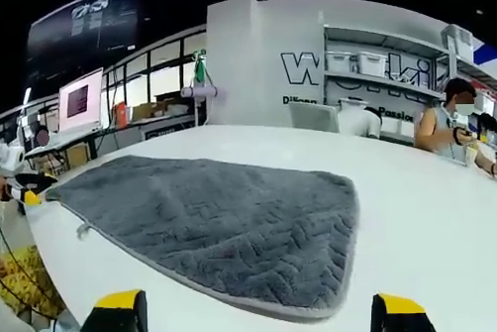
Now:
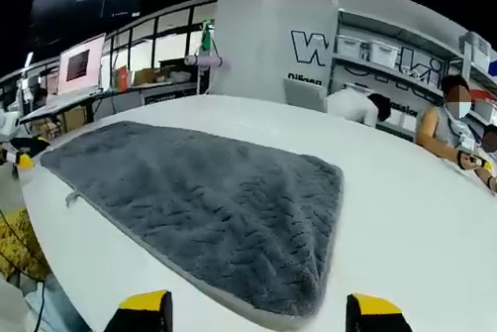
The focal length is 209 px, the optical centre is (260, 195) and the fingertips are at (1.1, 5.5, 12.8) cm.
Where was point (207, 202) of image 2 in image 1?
[224, 223]
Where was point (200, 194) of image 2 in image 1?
[216, 217]
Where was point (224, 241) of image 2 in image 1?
[244, 256]
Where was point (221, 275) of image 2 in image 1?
[243, 285]
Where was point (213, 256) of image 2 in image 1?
[234, 270]
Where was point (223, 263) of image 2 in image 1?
[244, 275]
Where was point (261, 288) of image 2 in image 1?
[286, 290]
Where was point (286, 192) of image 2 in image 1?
[302, 206]
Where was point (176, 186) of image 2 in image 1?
[191, 211]
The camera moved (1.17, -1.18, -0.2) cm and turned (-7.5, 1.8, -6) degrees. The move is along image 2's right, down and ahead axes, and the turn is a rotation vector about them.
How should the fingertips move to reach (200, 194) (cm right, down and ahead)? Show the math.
Same point in image 1: (216, 217)
Lens distortion: small
Without the rotation = (216, 217) rotated by (7.5, -1.8, 6) degrees = (209, 185)
Disparity in x = 209 - 200 = 9 px, too small to triangulate
Depth ≈ 26.3 cm
Right of the camera ≈ -7.7 cm
Down from the camera ≈ -0.1 cm
Offset = (right, down, depth) - fingertips = (-7.7, -0.1, 26.3) - (1.1, 5.5, 12.8) = (-8.8, -5.6, 13.5) cm
Between the fingers? no
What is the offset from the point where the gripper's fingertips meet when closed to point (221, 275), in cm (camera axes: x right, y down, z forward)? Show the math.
Same point in image 1: (243, 285)
Lens distortion: too large to triangulate
Depth ≈ 17.1 cm
Right of the camera ≈ -3.4 cm
Down from the camera ≈ 6.9 cm
Offset = (right, down, depth) - fingertips = (-3.4, 6.9, 17.1) - (1.1, 5.5, 12.8) = (-4.5, 1.4, 4.3) cm
Between the fingers? no
